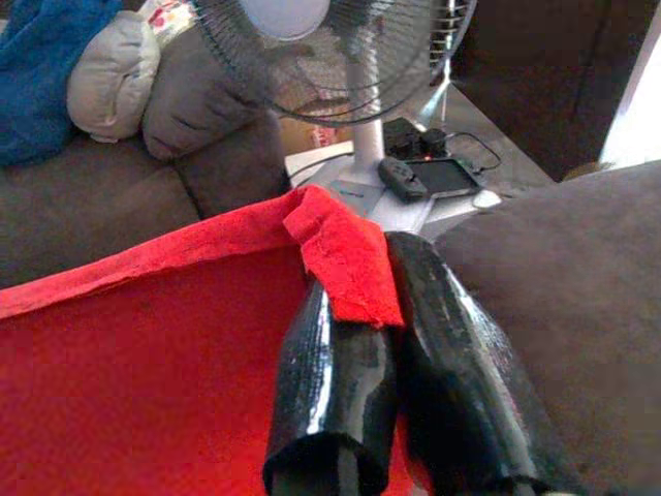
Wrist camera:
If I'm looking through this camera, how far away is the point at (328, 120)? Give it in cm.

Roughly 52.8 centimeters

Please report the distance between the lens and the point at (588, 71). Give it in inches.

Roughly 37.6 inches

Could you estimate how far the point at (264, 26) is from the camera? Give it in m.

Roughly 0.410 meters

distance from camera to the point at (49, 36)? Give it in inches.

Roughly 28.5 inches

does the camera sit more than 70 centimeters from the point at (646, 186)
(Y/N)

N

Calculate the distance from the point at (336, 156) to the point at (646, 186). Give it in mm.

Roughly 525 millimeters

